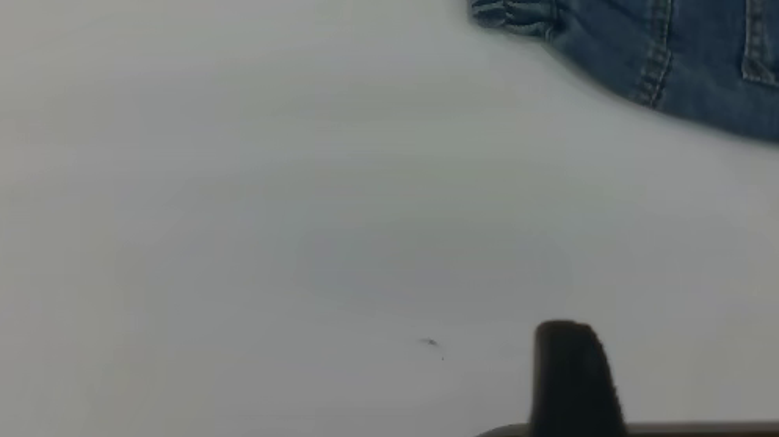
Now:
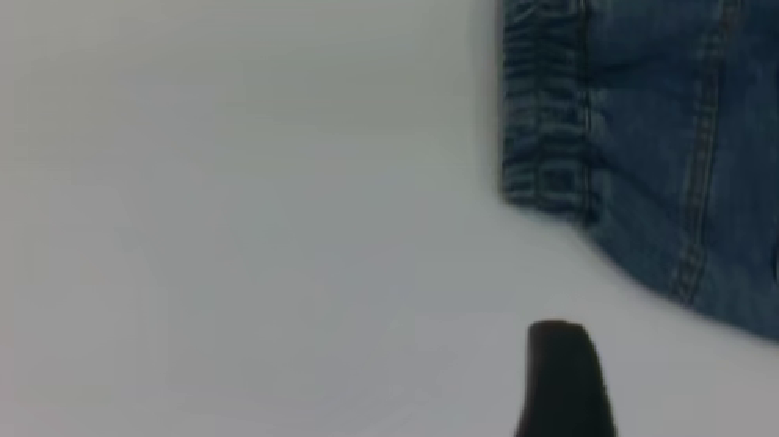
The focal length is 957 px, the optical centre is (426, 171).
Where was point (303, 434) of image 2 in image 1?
[277, 219]
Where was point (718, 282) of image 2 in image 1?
[685, 82]
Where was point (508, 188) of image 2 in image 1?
[477, 4]
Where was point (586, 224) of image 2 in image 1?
[555, 34]
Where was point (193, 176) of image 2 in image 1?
[166, 2]
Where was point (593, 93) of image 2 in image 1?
out of view
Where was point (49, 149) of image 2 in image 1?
out of view
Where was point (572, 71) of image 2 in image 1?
out of view
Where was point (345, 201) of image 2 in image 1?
[318, 23]
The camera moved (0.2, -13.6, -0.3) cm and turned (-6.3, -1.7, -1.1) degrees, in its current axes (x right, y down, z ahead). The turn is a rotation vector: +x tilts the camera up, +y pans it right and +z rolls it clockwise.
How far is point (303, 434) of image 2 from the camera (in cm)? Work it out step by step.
In image 1: (277, 219)
Lens distortion: small
Corrected for the turn = (277, 219) rotated by (6.3, 1.7, 1.1) degrees = (306, 111)
Shift in y = 111 - 434 = -323 px
Pixels from centre = 111 - 171 = -60 px
Depth = (focal length · move down - pixels from centre · move ahead) / shift = (957 · (-13.6) - (-60) · (-0.3)) / (-323) = (-13015.2 - 18) / (-323) = -13033.2 / (-323) = 40.4 cm
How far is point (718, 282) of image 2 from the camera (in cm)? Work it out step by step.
In image 1: (685, 82)
Lens distortion: small
Corrected for the turn = (685, 82) rotated by (6.3, 1.7, 1.1) degrees = (723, -21)
Shift in y = -21 - 282 = -303 px
Pixels from centre = -21 - 171 = -192 px
Depth = (focal length · move down - pixels from centre · move ahead) / shift = (957 · (-13.6) - (-192) · (-0.3)) / (-303) = (-13015.2 - 57.6) / (-303) = -13072.8 / (-303) = 43.1 cm
